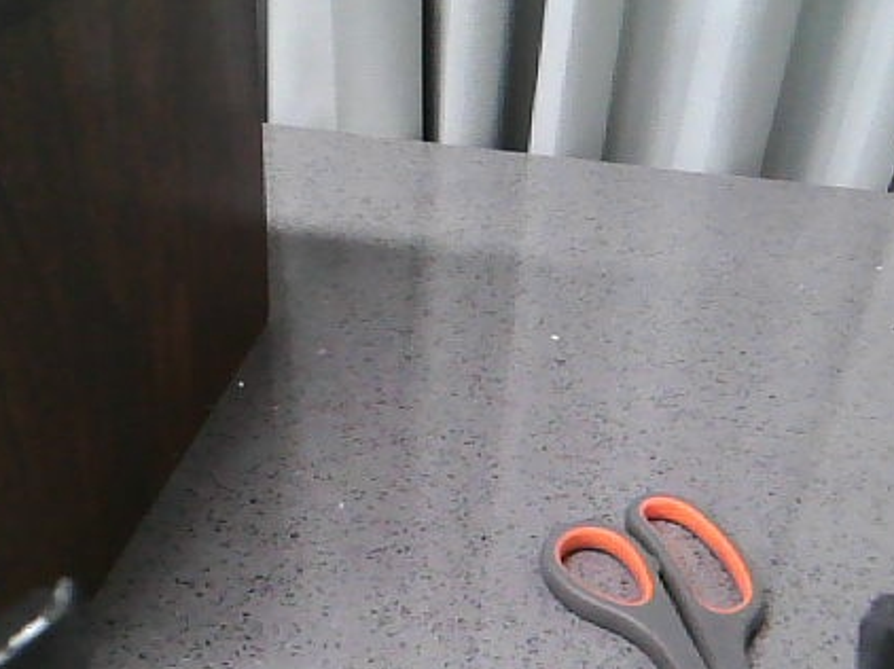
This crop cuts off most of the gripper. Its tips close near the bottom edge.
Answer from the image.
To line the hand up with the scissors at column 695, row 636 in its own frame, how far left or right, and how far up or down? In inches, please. 2.9 inches to the right and 5.4 inches down
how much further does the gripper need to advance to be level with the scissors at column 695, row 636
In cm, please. 20.5 centimetres
